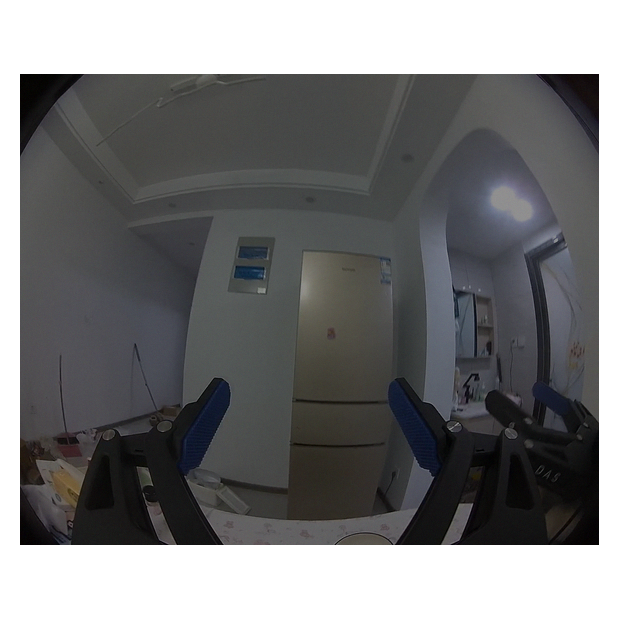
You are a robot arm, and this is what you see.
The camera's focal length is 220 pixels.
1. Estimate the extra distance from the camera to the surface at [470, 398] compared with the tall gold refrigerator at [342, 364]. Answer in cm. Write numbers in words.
thirty-nine centimetres
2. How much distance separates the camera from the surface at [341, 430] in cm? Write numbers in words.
one hundred five centimetres
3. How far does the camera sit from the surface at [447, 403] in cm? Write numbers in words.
one hundred fourteen centimetres
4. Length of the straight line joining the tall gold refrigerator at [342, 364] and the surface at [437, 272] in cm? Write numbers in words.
ninety centimetres
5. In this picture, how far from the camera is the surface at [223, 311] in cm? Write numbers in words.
one hundred sixty-eight centimetres
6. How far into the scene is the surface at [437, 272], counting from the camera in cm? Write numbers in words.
one hundred twenty-nine centimetres
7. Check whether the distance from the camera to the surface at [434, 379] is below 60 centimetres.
no
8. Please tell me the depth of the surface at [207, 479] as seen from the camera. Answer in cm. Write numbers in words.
one hundred fifteen centimetres
